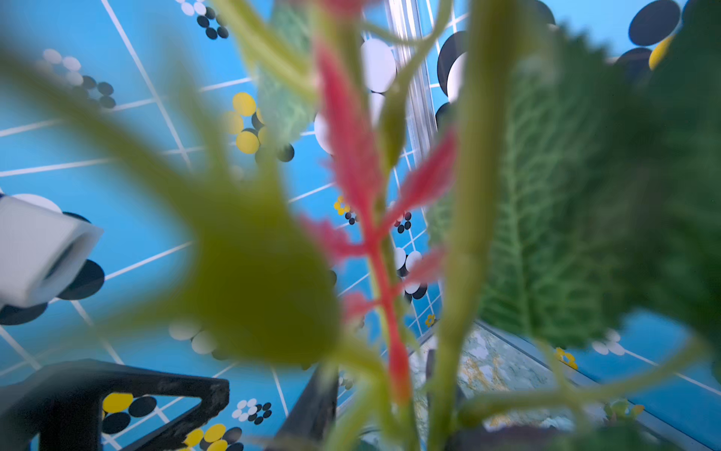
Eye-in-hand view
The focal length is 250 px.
Input: Is the spot at column 234, row 69 set back farther from the camera than the spot at column 614, row 368? Return a boolean.
Output: False
Input: How far back from the lens is the spot at column 124, row 37?
Output: Approximately 271 millimeters.
Input: Say whether the spot at column 312, row 391 sits closer to the lens than the spot at column 132, row 300 does. Return a boolean.
Output: True
Input: Any idea how far the spot at column 132, row 300 is from the spot at column 312, row 391?
Output: It comes to 380 millimeters.
Input: Which is closest to the camera between the spot at column 133, row 185 and the spot at column 518, row 428?
Output: The spot at column 518, row 428.
